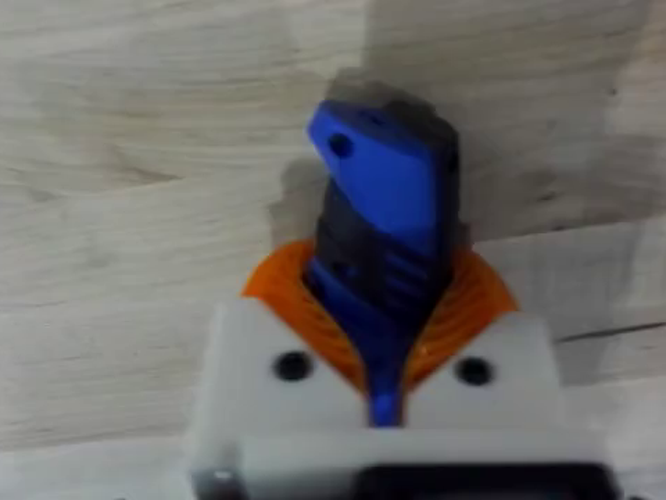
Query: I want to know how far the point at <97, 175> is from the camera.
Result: Seen from the camera, the point at <97, 175> lies at a depth of 18.9 cm.
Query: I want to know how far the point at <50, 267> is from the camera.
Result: Seen from the camera, the point at <50, 267> lies at a depth of 21.2 cm.
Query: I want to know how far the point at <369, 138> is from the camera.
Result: Seen from the camera, the point at <369, 138> lies at a depth of 15.7 cm.
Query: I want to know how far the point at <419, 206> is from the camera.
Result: Seen from the camera, the point at <419, 206> lies at a depth of 15.7 cm.
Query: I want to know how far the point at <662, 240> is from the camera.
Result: Seen from the camera, the point at <662, 240> lies at a depth of 18.8 cm.
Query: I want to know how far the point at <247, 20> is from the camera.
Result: Seen from the camera, the point at <247, 20> lies at a depth of 15.8 cm.
